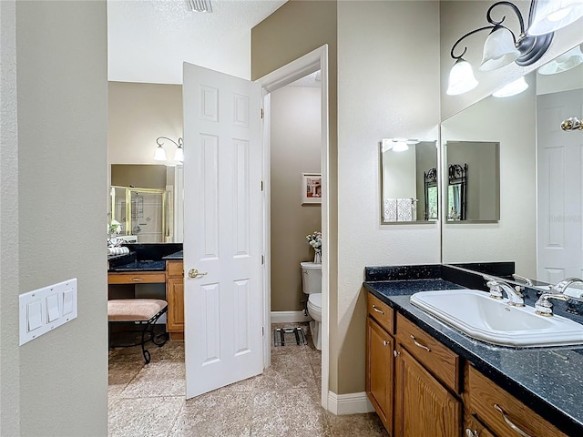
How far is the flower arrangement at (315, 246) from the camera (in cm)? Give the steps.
Opposite edges: (315, 231), (315, 263)
Real size ≈ 36.0 cm
Size in the image = 263 - 231 = 32 px
Focal length ≈ 290 px
Depth = focal length × real size / size in the image = 290 × 36.0 / 32 = 326.2 cm
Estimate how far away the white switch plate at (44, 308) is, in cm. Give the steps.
Opposite edges: (76, 278), (19, 345)
Real size ≈ 21.8 cm
Size in the image = √((76 - 19)² + (345 - 278)²) = 88 px
Depth = focal length × real size / size in the image = 290 × 21.8 / 88 = 71.8 cm
